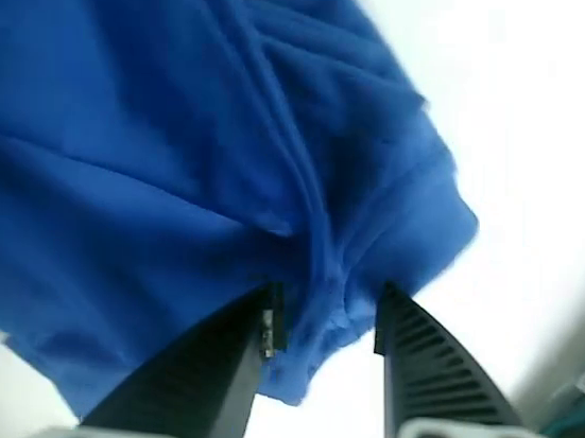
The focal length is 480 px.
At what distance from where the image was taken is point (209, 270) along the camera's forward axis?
0.469 ft

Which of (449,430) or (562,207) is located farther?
(562,207)

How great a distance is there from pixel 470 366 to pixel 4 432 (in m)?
0.181

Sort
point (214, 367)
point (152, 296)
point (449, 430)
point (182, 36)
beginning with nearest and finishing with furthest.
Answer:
point (449, 430)
point (214, 367)
point (182, 36)
point (152, 296)

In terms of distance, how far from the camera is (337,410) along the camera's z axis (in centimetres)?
17.8

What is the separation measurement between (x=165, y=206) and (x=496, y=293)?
0.361 feet

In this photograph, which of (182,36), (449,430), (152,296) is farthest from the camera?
(152,296)

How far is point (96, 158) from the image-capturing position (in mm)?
132

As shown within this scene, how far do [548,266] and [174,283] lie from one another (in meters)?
0.119

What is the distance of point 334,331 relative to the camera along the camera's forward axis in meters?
0.145

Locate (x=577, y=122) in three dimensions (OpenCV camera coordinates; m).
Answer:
(0.082, -0.028, 0.136)

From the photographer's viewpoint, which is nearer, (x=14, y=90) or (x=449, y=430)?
(x=449, y=430)

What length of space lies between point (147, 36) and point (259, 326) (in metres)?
0.077

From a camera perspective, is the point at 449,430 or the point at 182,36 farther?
the point at 182,36

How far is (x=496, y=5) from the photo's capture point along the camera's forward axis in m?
0.127

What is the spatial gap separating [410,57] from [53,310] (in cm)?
12.2

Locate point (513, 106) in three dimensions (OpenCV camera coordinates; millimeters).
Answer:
(63, -32, 136)

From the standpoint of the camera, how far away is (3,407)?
7.19 inches

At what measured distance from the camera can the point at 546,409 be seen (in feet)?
0.568

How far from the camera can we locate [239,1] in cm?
11.8

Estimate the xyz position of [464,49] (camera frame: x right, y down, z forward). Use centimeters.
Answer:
(4.7, -4.7, 13.1)

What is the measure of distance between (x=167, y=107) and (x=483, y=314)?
12.0 cm

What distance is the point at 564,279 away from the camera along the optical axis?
0.507ft
